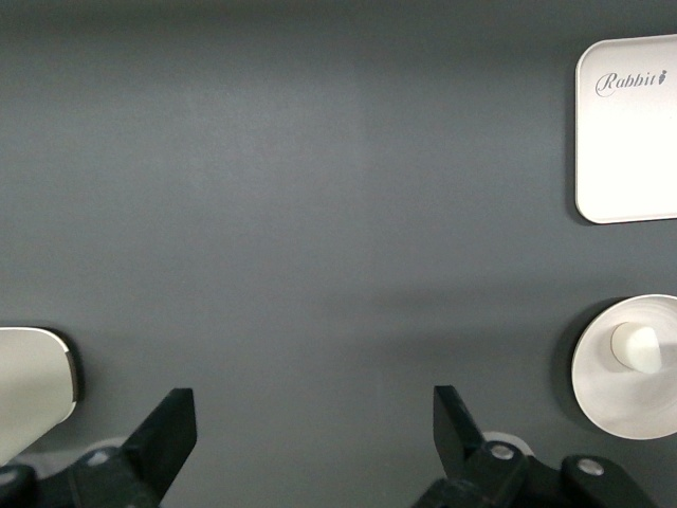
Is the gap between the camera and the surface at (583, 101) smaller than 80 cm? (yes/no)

Yes

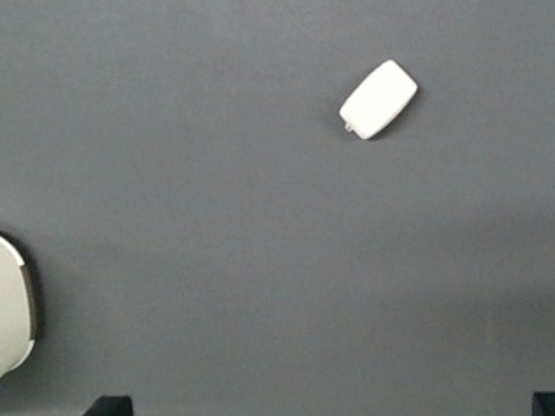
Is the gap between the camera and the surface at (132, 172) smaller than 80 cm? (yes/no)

Yes

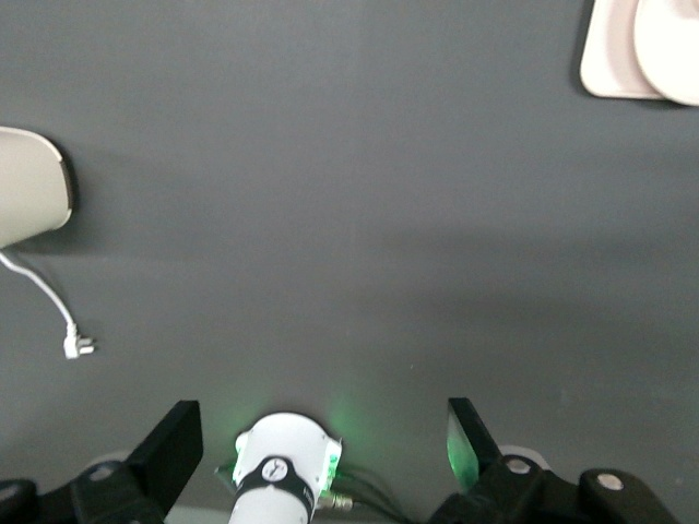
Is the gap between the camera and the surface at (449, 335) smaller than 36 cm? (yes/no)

No

